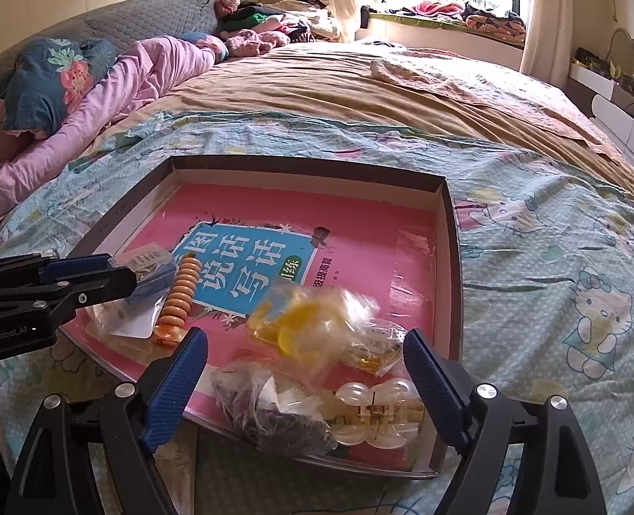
(1) What's the camera's distance to pixel (95, 212) in inches? Round it.
Solution: about 11 inches
(2) the camera and pixel (314, 366) less than 10 inches apart? (yes/no)
Solution: yes
(3) What distance is pixel (470, 149) from the camera at in inches? Round it.
Solution: about 13 inches
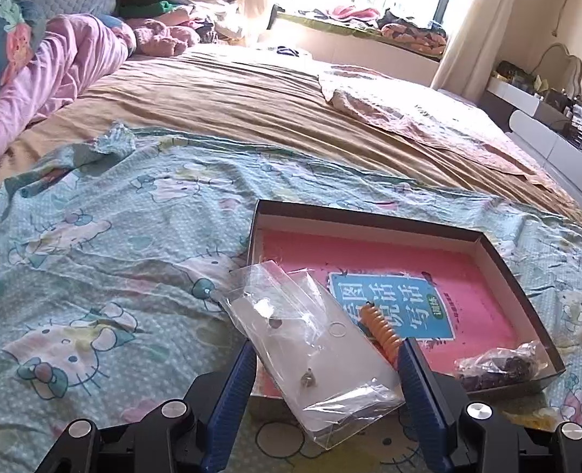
(4) What's the camera's distance to pixel (481, 348) in inches? Round it.
Solution: about 11 inches
(5) the camera and pixel (568, 331) less than 29 inches apart? (yes/no)
Solution: yes
(6) What distance is the orange comb at (380, 333) from the camera at in inches? Round it.
Solution: about 11 inches
